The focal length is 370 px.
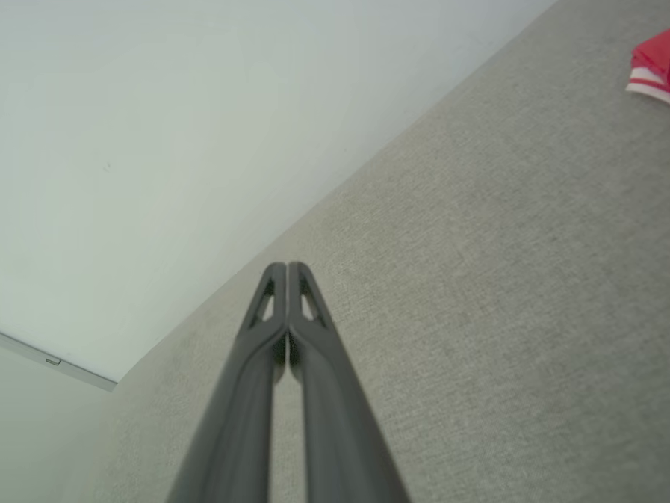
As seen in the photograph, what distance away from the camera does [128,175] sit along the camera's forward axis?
618 millimetres

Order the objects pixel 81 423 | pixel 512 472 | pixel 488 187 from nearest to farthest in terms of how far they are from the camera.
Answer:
pixel 512 472 → pixel 488 187 → pixel 81 423

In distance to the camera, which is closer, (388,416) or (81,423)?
(388,416)

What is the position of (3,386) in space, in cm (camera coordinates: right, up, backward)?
(-87.9, -36.1, -83.9)

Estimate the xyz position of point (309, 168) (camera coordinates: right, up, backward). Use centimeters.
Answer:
(-4.5, 14.3, -62.9)

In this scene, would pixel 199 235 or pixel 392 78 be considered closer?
pixel 392 78

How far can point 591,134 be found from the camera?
23.4 cm

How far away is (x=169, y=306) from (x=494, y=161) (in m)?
0.759

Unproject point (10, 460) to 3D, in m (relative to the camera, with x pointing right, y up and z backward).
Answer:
(-0.816, -0.534, -0.792)

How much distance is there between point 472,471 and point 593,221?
0.136m

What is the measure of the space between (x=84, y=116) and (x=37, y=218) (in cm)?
26.9

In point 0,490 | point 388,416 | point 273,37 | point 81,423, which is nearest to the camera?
point 388,416

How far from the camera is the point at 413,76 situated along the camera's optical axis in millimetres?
556

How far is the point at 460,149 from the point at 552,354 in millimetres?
190

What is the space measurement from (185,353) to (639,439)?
1.515ft

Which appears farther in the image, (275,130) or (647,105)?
(275,130)

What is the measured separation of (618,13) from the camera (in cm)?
28.6

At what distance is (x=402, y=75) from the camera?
1.816 ft

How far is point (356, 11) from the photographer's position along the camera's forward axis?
1.651ft

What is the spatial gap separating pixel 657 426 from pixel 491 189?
159 mm

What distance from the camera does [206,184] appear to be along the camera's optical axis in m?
0.636

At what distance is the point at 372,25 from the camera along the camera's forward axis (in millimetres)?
514

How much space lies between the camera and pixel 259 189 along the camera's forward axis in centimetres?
64.6
